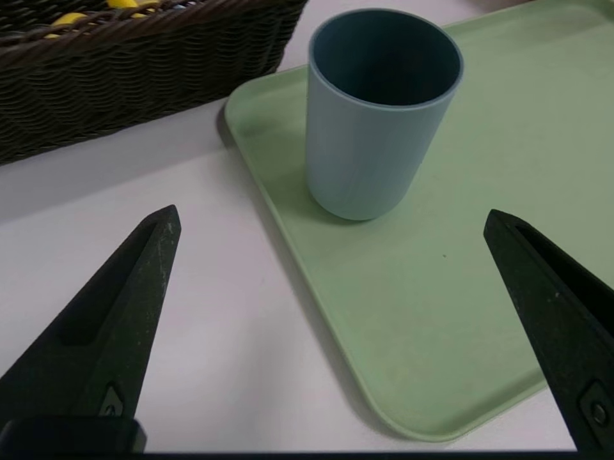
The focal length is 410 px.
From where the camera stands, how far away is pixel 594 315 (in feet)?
0.29

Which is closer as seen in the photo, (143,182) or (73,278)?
(73,278)

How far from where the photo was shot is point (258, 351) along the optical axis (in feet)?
0.74

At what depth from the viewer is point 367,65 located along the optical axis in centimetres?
23.1

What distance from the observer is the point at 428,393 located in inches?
8.56

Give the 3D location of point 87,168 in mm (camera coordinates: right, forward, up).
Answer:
(-153, 283, 42)

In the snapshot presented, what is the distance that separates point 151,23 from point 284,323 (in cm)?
17.6

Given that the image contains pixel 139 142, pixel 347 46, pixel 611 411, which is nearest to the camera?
pixel 611 411

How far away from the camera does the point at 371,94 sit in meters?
0.25

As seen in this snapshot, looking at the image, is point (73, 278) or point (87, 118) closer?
point (73, 278)

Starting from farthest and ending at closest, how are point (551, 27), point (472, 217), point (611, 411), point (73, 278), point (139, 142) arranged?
point (551, 27) > point (139, 142) > point (472, 217) > point (73, 278) > point (611, 411)

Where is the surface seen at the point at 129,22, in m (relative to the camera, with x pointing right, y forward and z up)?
(-0.090, 0.207, 0.106)

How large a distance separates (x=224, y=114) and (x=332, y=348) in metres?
0.18

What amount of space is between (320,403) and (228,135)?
0.643 feet

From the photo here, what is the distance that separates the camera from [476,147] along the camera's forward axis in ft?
1.01

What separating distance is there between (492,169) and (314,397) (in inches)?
7.93

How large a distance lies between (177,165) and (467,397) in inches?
9.12

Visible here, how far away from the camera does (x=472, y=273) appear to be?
0.836ft

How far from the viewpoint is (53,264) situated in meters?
0.25

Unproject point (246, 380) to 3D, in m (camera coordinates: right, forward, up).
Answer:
(-0.032, 0.219, -0.081)

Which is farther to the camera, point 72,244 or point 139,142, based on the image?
point 139,142

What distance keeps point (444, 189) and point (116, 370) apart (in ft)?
0.83

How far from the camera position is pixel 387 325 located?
23.5 centimetres
